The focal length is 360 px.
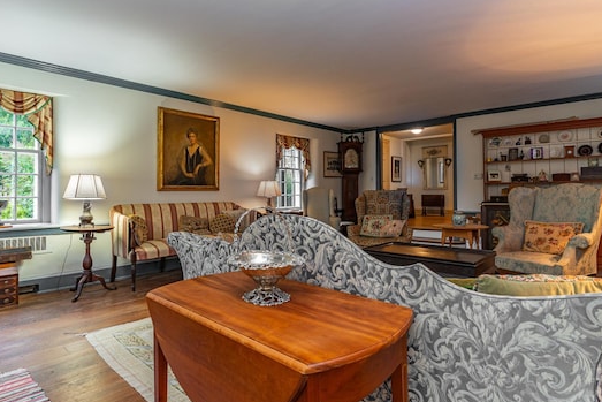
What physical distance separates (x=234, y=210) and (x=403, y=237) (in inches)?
91.2

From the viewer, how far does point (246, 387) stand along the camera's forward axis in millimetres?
968

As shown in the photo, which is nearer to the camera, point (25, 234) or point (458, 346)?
point (458, 346)

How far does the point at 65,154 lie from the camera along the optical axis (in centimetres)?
383

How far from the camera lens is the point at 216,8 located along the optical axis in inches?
98.6

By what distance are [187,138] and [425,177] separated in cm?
786

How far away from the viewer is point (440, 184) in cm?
1063

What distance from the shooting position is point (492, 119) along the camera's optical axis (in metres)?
5.84

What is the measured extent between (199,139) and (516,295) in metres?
4.53

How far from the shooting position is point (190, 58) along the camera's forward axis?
3465 millimetres

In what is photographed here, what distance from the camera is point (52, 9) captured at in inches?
98.3

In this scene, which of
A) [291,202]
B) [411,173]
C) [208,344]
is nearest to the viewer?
[208,344]

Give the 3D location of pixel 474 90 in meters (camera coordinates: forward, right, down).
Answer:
(4.67, 2.27, -1.45)

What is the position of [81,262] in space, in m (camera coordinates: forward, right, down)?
(3.97, -2.41, 0.66)

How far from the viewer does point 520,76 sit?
409 centimetres

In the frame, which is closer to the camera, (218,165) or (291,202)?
(218,165)

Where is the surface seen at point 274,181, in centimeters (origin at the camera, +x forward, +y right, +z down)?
(583, -43, -32)

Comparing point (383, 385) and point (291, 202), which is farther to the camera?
point (291, 202)

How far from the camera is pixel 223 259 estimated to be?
1.82 meters

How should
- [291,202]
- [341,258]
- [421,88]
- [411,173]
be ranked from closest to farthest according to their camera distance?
[341,258] < [421,88] < [291,202] < [411,173]

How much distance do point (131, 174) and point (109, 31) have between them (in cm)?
188

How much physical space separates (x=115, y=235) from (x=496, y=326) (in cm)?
392

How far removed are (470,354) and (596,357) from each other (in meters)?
0.30
